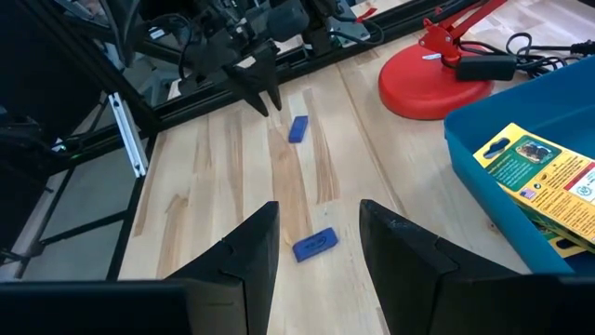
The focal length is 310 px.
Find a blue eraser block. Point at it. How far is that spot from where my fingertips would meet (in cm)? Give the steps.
Where the fingertips would meet: at (325, 218), depth ≈ 10.9 cm
Blue eraser block: at (321, 241), depth ≈ 32.9 cm
Ahead = object depth - fingertip depth = 32.9 - 10.9 = 22.0 cm
Right of the fingertips ≈ 1.7 cm
Down from the fingertips ≈ 6.2 cm
Distance = sqrt(ahead^2 + right^2 + down^2) = sqrt(22.0^2 + 1.7^2 + 6.2^2) = 22.9 cm
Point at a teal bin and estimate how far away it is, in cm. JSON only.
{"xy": [548, 105], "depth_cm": 31.2}
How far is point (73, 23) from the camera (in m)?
0.436
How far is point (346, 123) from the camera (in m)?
0.438
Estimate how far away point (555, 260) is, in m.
0.201
